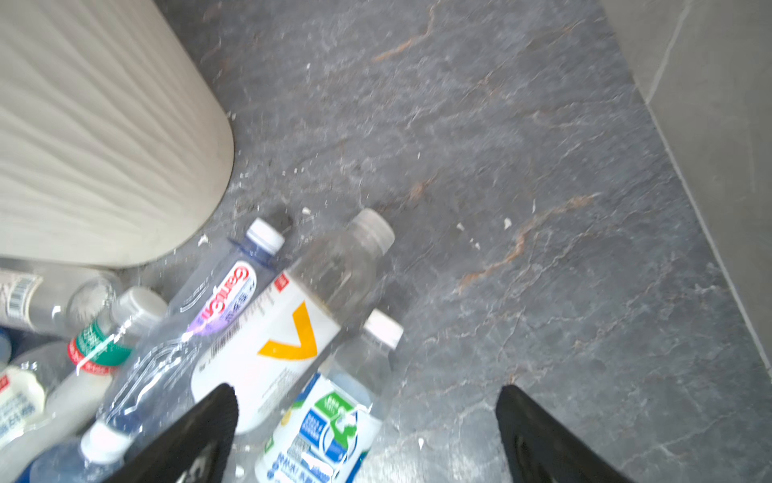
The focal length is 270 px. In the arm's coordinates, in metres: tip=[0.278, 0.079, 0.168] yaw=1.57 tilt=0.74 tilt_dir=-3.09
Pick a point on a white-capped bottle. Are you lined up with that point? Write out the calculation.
White-capped bottle: pixel (317, 446)
Spot straight below the gripper: (374, 356)
Offset right in the picture ≈ -0.038 m
Offset up in the picture ≈ -0.050 m
Picture right, in the arm's axes = (cos(yaw), sin(yaw)) = (cos(1.57), sin(1.57)) = (0.001, 1.000)
Picture up, in the arm's axes = (-sin(yaw), cos(yaw)) = (-1.000, 0.001)
Move = offset right * picture right + offset up * picture up = -0.038 * (0.001, 1.000) + (-0.050) * (-1.000, 0.001) = (0.050, -0.038) m
Target = tip + move = (0.278, 0.079) + (0.050, -0.038) = (0.328, 0.041) m
Length of the move = sqrt(0.050^2 + (-0.038)^2) = 0.063 m
Lined up (within 0.02 m)? 0.063 >= 0.02, so no
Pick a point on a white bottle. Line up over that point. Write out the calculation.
White bottle: pixel (54, 297)
Spot straight below the gripper: (374, 356)
Offset right in the picture ≈ -0.261 m
Offset up in the picture ≈ 0.045 m
Picture right, in the arm's axes = (cos(yaw), sin(yaw)) = (cos(1.57), sin(1.57)) = (0.001, 1.000)
Picture up, in the arm's axes = (-sin(yaw), cos(yaw)) = (-1.000, 0.001)
Move = offset right * picture right + offset up * picture up = -0.261 * (0.001, 1.000) + 0.045 * (-1.000, 0.001) = (-0.045, -0.261) m
Target = tip + move = (0.278, 0.079) + (-0.045, -0.261) = (0.233, -0.182) m
Length of the move = sqrt((-0.045)^2 + (-0.261)^2) = 0.265 m
Already lined up (within 0.02 m)? 0.265 >= 0.02, so no
